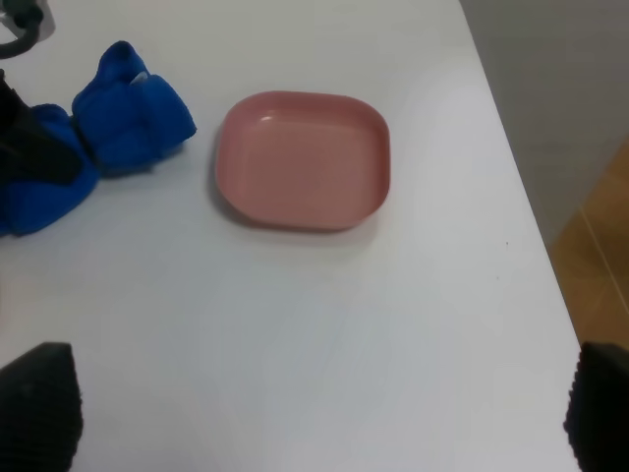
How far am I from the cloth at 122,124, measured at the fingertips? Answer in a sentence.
I estimate 37.9 cm.
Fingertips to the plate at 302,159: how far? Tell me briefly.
My estimate: 40.9 cm.
